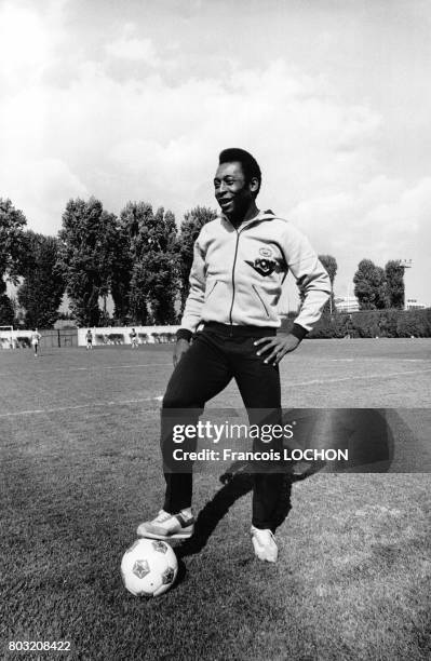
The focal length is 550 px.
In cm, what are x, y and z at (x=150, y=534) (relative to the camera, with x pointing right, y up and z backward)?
(-38, -120, -322)

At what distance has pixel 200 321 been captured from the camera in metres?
3.68

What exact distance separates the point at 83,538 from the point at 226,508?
3.73 feet

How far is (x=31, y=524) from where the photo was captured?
12.7 ft

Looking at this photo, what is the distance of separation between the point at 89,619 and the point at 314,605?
3.61ft

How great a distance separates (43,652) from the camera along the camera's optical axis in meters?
2.33

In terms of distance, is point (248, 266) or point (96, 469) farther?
point (96, 469)

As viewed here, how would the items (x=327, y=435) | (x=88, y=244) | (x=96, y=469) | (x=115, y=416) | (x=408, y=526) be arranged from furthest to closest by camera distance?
(x=88, y=244) > (x=115, y=416) > (x=327, y=435) > (x=96, y=469) > (x=408, y=526)

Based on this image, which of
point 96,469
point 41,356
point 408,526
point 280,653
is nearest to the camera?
point 280,653

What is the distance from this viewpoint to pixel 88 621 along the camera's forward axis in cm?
257

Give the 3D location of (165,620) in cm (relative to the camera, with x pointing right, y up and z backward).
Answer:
(-24, -137, -258)

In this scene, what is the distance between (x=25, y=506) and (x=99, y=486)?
700 mm

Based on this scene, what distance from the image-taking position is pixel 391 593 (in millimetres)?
2820

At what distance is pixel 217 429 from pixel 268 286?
4439 millimetres

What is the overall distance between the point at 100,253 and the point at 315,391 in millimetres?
48423

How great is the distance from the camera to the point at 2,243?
55219 millimetres

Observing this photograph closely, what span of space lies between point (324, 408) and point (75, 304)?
49.4 m

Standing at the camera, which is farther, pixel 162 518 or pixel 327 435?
pixel 327 435

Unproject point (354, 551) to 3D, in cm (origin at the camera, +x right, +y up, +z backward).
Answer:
(86, -137, -338)

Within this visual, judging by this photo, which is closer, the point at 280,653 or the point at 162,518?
the point at 280,653

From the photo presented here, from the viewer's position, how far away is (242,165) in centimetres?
331

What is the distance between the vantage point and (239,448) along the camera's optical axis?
6391 mm

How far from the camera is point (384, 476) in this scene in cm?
509
